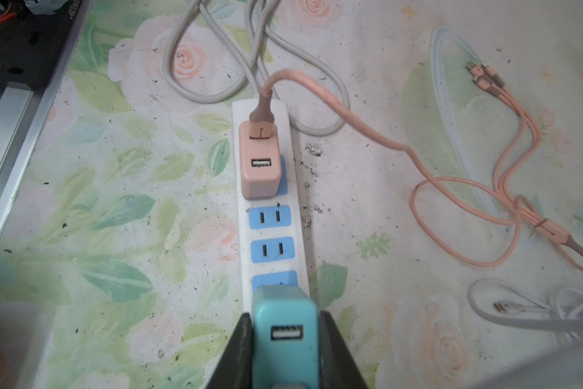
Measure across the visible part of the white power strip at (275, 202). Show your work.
Actual span ≈ 5.0 cm
Edge pixels: (237, 206), (299, 201)
Span in pixels = √((299 − 237)² + (206 − 201)²) = 62 px
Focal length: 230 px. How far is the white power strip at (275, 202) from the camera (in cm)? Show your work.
Depth = focal length × actual span / span in pixels = 230 × 5.0 / 62 = 18.5 cm
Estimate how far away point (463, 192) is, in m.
0.26
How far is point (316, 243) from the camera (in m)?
0.22
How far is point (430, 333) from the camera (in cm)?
21.4
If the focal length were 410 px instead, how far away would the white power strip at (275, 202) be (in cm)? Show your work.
Depth = focal length × actual span / span in pixels = 410 × 5.0 / 62 = 33.1 cm
